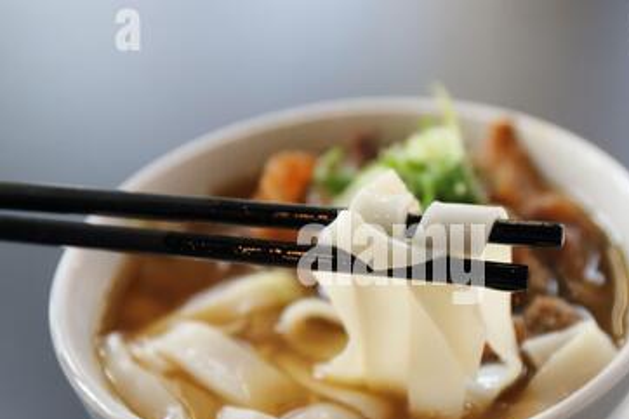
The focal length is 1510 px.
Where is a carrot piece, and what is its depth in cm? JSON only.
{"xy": [284, 186], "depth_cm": 51.3}
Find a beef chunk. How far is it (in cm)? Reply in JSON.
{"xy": [549, 315], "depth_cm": 46.8}
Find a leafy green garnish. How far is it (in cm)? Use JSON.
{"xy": [412, 164], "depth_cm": 50.6}
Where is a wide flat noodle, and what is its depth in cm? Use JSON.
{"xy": [414, 312], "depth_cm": 41.9}
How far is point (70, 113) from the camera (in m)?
0.656
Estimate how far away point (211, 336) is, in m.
0.465
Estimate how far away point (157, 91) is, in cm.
67.3
